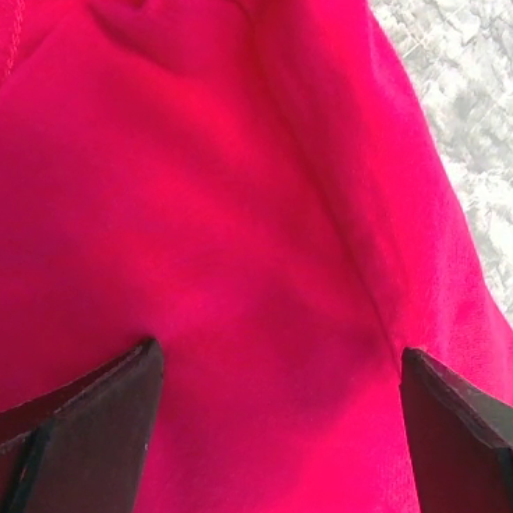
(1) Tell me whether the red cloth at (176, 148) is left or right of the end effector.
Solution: Left
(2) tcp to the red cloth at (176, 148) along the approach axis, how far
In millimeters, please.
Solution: 33 mm
